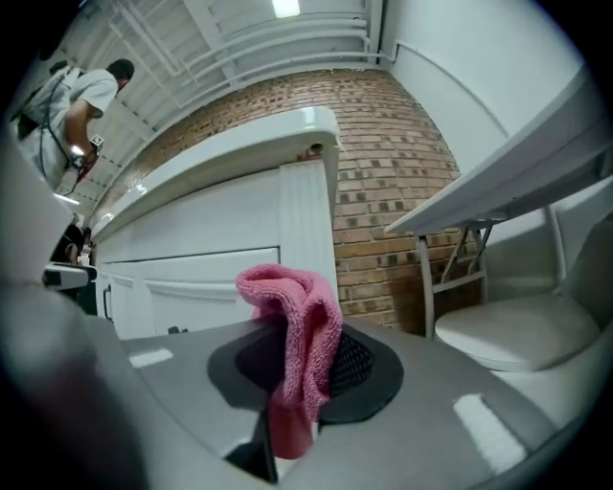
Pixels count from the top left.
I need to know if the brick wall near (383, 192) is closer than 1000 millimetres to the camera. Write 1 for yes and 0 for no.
1

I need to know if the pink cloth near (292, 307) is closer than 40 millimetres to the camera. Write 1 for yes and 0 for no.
0

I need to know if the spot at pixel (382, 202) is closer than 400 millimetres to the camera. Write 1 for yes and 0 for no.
0

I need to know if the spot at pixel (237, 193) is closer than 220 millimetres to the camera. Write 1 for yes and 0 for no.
1

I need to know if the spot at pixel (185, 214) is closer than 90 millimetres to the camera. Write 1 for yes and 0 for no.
0

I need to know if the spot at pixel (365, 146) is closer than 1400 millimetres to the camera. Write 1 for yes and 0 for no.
1

